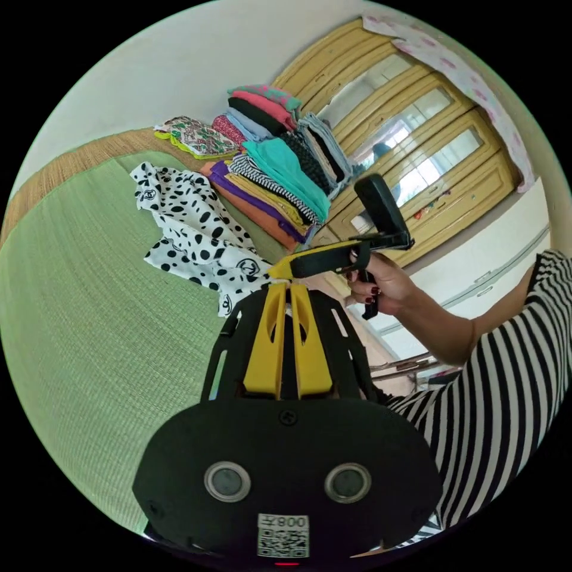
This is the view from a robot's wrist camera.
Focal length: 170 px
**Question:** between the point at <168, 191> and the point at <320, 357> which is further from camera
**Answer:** the point at <168, 191>

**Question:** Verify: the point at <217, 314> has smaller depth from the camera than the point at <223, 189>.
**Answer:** yes

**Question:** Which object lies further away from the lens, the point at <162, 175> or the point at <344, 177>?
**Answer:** the point at <344, 177>

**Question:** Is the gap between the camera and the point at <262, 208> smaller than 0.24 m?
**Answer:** no

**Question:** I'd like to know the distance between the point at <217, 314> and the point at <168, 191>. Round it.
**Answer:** 0.40 m

